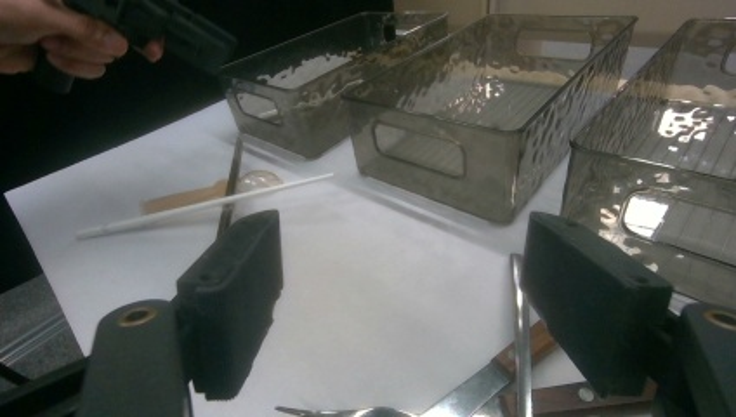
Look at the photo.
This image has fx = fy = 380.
Prompt: I want the one farther from the camera, the point at (379,188) or the point at (497,25). Tell me briefly.
Response: The point at (497,25) lies farther out.

Prompt: Which is the more faraway one, the point at (384,252) or the point at (33,186)? Tell me briefly.
Response: The point at (33,186) is further.

Prompt: Let me know the depth of the point at (481,320). No need to be exact. Tell me briefly.
Response: I'd estimate 22 centimeters.

